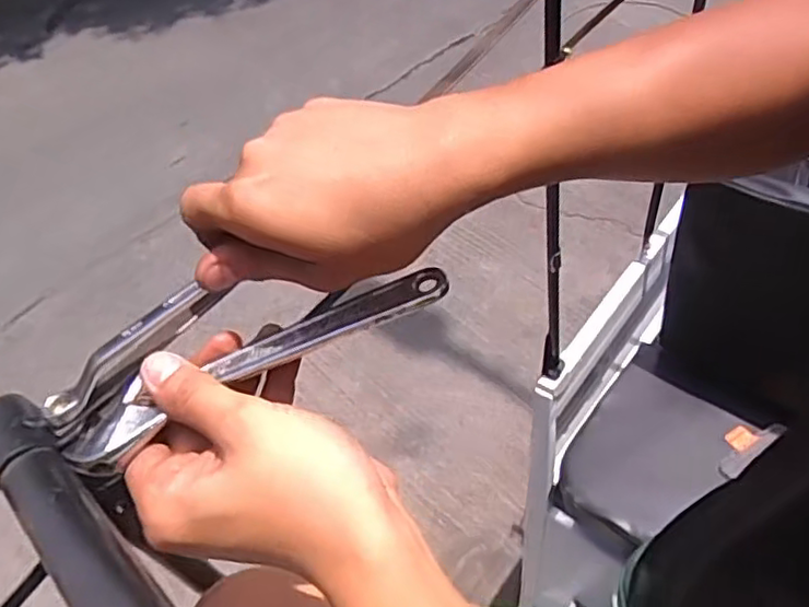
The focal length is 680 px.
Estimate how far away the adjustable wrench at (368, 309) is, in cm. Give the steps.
Edges: (69, 465), (434, 267)
Actual size across the line of sight ≈ 20.1 cm
Apparent size = √((434 − 69)² + (465 − 267)²) = 415 px
Distance from the camera = focal length × actual size ÷ apparent size = 680 × 20.1 ÷ 415 = 32.9 cm
